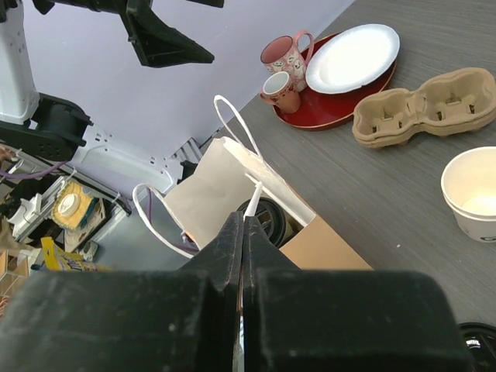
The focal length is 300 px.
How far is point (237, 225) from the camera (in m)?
0.12
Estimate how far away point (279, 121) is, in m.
0.77
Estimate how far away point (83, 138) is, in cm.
51.6
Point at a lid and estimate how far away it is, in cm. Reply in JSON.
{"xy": [70, 204], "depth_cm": 108.0}
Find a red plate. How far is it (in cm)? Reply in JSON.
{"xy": [321, 111], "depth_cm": 69.7}
